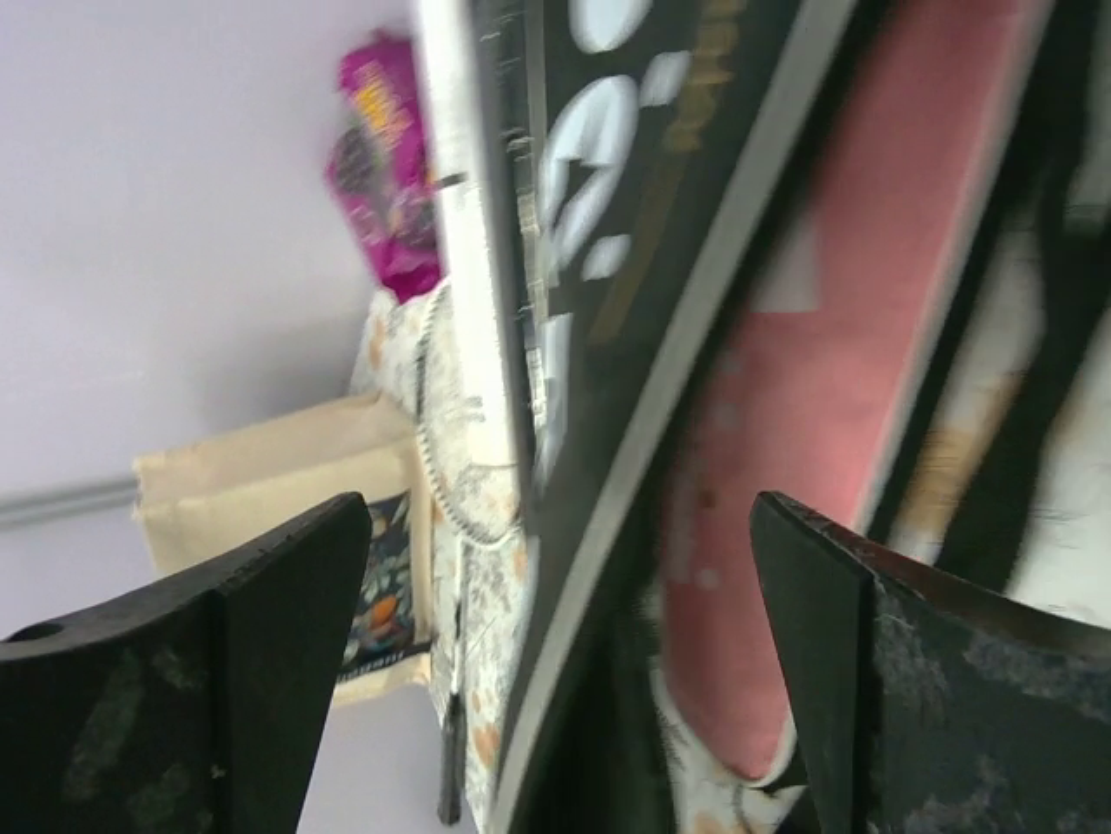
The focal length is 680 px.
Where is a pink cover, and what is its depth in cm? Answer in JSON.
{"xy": [801, 407], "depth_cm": 25.9}
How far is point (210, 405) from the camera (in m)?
0.813
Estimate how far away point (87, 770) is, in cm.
6.4
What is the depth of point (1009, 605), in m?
0.085
